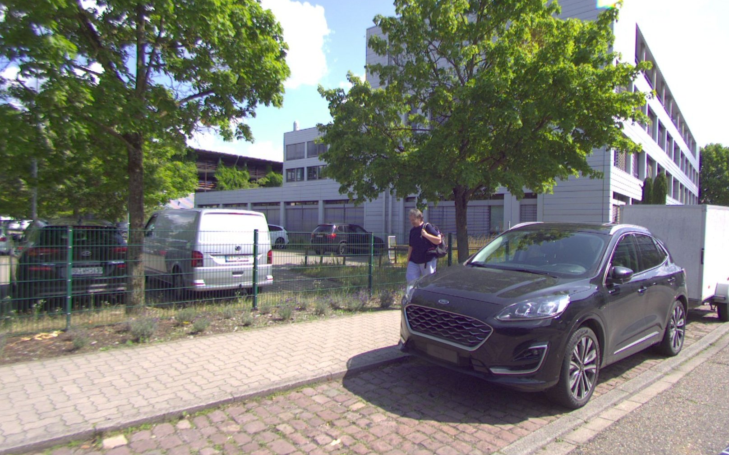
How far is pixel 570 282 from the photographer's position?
4204mm

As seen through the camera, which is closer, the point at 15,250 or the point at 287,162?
the point at 15,250

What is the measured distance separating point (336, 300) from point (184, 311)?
3.13 metres

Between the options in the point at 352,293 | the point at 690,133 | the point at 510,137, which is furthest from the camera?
the point at 690,133

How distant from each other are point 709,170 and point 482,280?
258 feet

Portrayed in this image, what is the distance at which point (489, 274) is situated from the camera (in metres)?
4.44

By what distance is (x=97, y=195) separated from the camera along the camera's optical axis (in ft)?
76.4

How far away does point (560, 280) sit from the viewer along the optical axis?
414 cm

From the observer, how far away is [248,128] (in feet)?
31.9

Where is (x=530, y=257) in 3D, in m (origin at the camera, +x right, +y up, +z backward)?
(2.34, -0.41, -6.24)

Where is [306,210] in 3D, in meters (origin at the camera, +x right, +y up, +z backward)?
(-4.71, 1.36, -36.72)

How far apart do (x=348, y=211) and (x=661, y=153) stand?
2378cm

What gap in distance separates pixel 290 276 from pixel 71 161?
7047 millimetres

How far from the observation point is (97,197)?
23293 millimetres

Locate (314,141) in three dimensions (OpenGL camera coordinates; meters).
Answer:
(-1.65, 2.75, -14.96)

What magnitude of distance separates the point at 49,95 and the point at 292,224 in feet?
103

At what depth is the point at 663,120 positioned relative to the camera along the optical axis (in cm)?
3435

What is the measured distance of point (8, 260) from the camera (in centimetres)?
532

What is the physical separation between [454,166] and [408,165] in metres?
2.77

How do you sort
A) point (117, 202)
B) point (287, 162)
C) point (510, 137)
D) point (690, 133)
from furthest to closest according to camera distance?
point (287, 162)
point (690, 133)
point (117, 202)
point (510, 137)

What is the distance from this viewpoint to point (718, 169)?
63163 mm

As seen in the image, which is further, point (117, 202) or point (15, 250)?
point (117, 202)

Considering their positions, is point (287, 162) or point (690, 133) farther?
point (287, 162)
